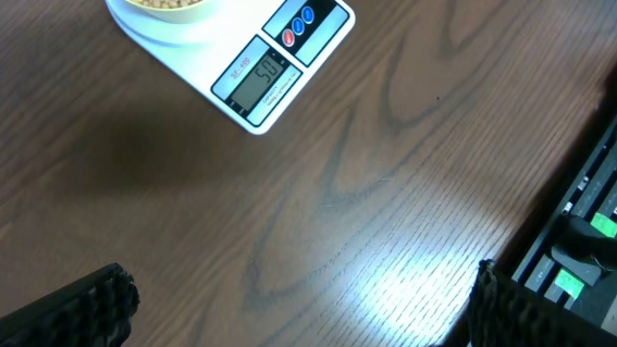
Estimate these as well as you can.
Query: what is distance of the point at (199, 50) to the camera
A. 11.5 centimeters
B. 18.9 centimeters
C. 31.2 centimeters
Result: C
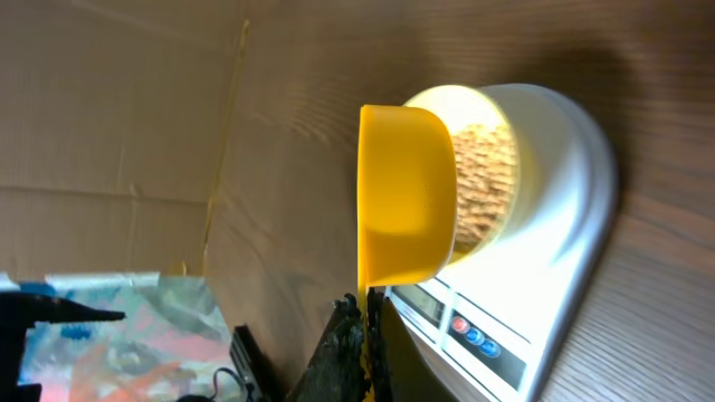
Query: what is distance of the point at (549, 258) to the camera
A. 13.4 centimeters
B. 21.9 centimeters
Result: B
